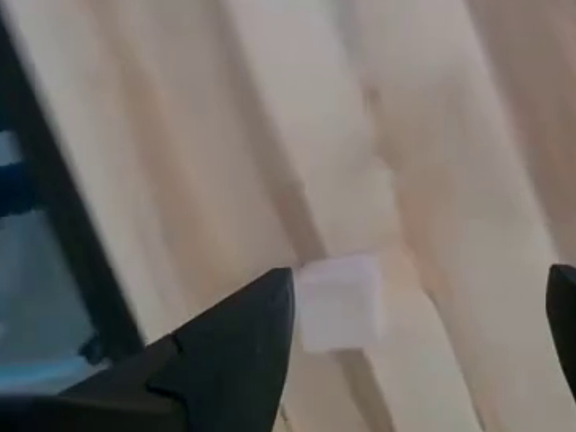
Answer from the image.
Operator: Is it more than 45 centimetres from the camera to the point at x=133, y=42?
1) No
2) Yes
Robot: 1
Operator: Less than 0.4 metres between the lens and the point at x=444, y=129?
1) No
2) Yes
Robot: 2
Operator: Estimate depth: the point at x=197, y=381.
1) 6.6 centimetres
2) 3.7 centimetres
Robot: 1
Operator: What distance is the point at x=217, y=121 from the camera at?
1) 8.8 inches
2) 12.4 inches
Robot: 1
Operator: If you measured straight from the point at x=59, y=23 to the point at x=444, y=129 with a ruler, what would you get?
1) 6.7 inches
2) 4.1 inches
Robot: 1
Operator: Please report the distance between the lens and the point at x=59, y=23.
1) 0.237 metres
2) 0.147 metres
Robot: 1
